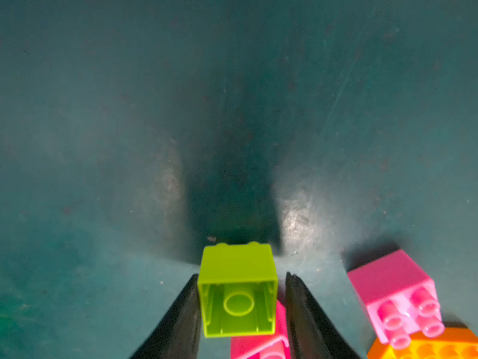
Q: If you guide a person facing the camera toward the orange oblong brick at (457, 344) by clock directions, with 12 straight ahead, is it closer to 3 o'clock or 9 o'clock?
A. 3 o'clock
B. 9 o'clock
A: B. 9 o'clock
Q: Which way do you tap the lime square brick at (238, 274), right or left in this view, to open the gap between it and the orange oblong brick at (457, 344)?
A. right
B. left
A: B. left
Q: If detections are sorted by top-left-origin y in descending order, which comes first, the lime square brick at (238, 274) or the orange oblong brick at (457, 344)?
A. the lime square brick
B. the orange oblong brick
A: B. the orange oblong brick
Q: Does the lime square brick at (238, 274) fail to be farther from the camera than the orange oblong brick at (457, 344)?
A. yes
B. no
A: A. yes
